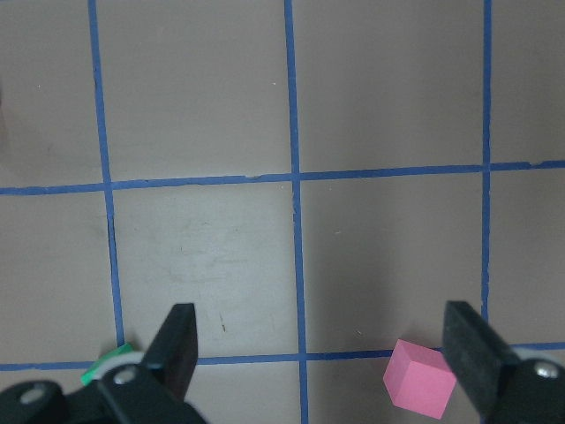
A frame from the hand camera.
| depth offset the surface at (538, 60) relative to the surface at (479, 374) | 0.38 metres. |
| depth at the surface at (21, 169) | 0.52 metres. |
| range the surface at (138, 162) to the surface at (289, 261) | 0.23 metres. |
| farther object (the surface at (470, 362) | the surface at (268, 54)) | The surface at (268, 54). |
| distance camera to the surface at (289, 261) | 0.53 metres. |
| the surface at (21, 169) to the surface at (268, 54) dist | 0.34 metres. |
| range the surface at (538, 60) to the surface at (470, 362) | 0.51 metres. |
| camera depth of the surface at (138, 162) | 0.52 metres. |
